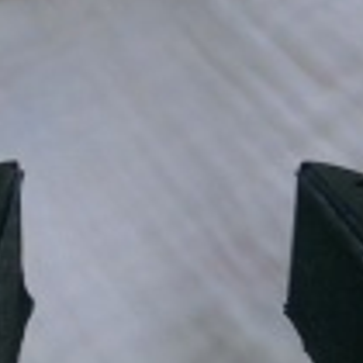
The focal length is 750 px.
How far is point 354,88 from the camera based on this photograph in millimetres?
186

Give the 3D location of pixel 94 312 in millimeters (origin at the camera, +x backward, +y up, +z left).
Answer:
(-164, -29, 19)

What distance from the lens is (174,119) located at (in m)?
0.19

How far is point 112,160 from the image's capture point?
0.18 metres

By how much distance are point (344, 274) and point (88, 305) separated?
0.09m

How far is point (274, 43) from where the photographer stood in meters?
0.20

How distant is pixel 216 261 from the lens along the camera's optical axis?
0.17 m

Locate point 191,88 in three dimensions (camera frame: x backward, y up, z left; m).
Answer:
(-0.191, 0.023, -0.002)

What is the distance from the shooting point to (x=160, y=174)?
0.587ft

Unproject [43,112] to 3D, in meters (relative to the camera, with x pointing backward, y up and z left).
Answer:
(-0.191, 0.018, 0.036)

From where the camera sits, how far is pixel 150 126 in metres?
0.19

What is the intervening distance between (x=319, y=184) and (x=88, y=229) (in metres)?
0.09

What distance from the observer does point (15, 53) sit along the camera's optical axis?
201 mm

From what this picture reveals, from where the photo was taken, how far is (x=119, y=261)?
0.17 metres
